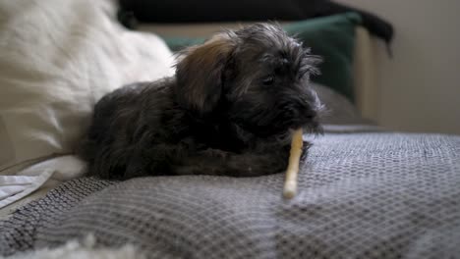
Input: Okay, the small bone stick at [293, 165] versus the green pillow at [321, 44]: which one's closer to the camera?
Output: the small bone stick
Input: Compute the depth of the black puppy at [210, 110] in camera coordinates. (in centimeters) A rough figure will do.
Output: 93 cm
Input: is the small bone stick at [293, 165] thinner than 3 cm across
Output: yes
